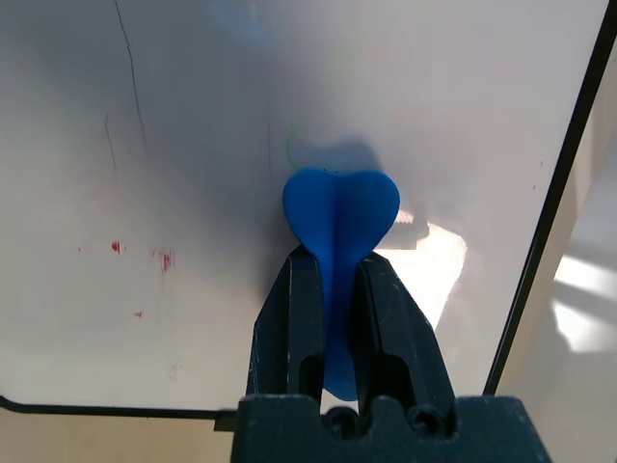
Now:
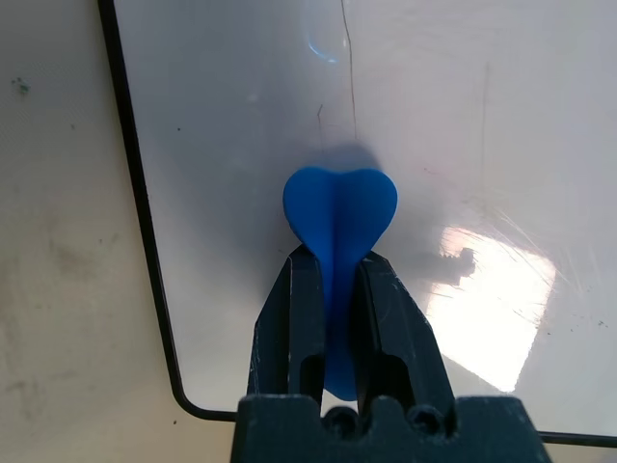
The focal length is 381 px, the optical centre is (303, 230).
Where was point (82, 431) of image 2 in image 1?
out of view
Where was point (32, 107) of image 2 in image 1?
out of view
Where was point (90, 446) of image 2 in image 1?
out of view
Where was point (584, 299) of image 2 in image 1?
hidden
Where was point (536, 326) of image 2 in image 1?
hidden
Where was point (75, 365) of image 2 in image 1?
out of view
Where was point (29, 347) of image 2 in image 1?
out of view
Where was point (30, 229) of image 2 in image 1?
out of view
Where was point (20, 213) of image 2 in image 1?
out of view
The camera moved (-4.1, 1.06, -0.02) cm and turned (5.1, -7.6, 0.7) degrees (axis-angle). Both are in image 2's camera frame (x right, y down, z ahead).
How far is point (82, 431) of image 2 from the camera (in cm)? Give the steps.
Match in image 1: out of view, so can't triangulate
Estimated depth ≈ 13.6 cm
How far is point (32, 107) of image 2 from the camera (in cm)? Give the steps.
Match in image 1: out of view, so can't triangulate
Estimated depth ≈ 10.9 cm
